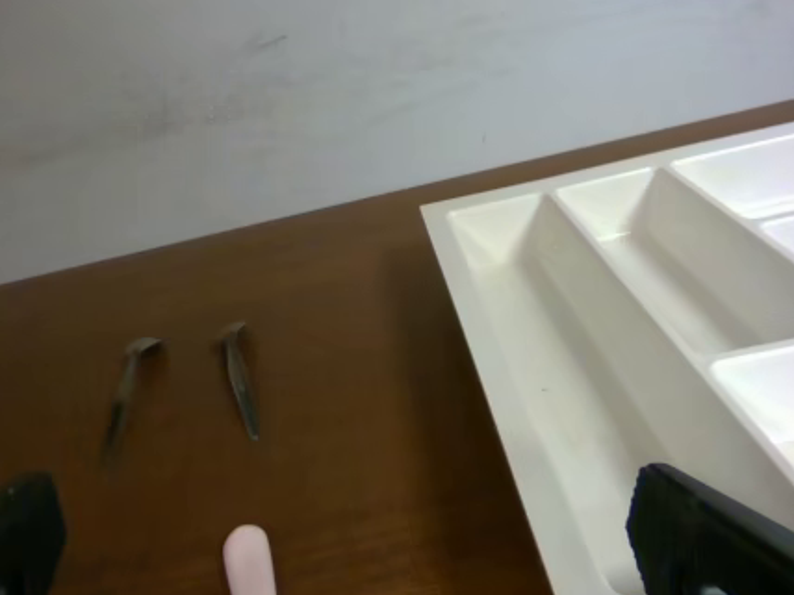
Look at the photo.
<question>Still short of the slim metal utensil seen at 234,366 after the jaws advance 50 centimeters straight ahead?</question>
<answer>No</answer>
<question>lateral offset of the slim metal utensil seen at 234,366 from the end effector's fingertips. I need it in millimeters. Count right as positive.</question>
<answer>-82</answer>
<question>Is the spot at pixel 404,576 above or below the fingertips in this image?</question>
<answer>Below</answer>
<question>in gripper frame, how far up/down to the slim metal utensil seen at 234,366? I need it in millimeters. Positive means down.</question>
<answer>164</answer>
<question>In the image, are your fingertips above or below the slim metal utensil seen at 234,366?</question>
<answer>Below</answer>
